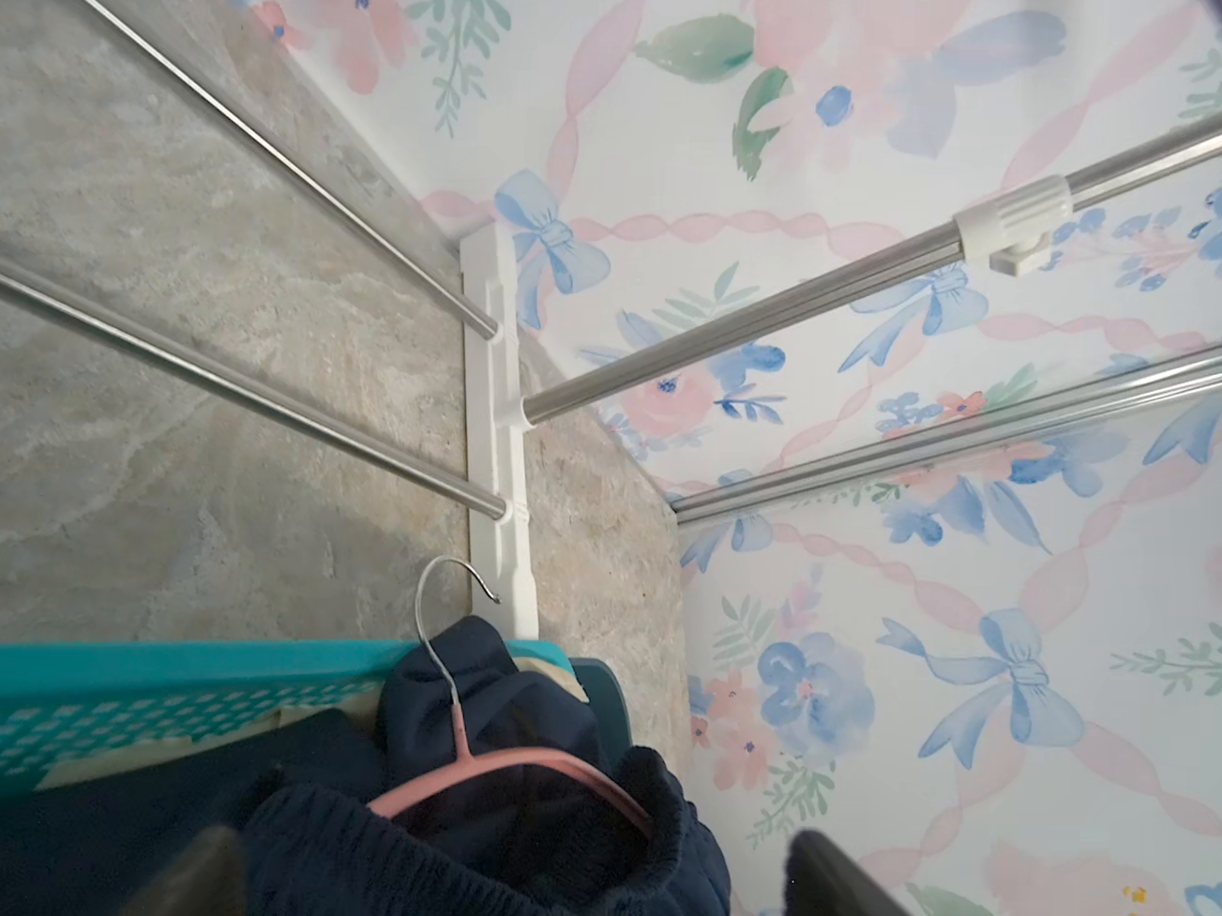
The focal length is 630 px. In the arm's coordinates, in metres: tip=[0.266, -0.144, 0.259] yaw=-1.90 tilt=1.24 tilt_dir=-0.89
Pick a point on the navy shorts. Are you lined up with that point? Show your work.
Navy shorts: at (418, 900)
Where the gripper would land if lowered vertically: (31, 848)
Gap right in the image ≈ 0.069 m
Gap up in the image ≈ -0.012 m
Image right, in the arm's axes = (cos(yaw), sin(yaw)) = (cos(-1.90), sin(-1.90)) = (-0.323, -0.946)
Image up, in the arm's axes = (-sin(yaw), cos(yaw)) = (0.946, -0.323)
Move = gap right × image right + gap up × image up = 0.069 × (-0.323, -0.946) + (-0.012) × (0.946, -0.323) = (-0.034, -0.061) m
New position = tip + move = (0.266, -0.144) + (-0.034, -0.061) = (0.232, -0.205) m
Distance to move = √((-0.034)² + (-0.061)²) = 0.070 m
Lined up (within 0.02 m)? 0.070 ≥ 0.02, so no
